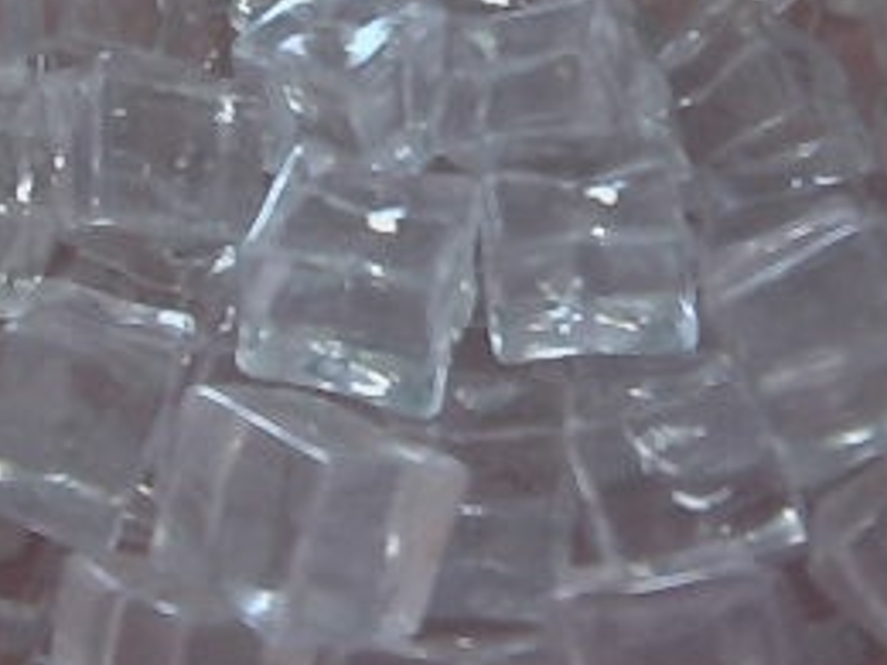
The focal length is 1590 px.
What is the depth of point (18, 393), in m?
0.18
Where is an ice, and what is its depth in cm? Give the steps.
Position in the image: (359, 260)
Endpoints: (239, 262), (471, 301)
Size in the image = √((471 − 239)² + (301 − 262)²) = 235 px
Actual size ≈ 3.0 cm
Distance = focal length × actual size / size in the image = 1590 × 3.0 / 235 = 20.3 cm
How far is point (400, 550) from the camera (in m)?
0.17
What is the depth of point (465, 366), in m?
0.19
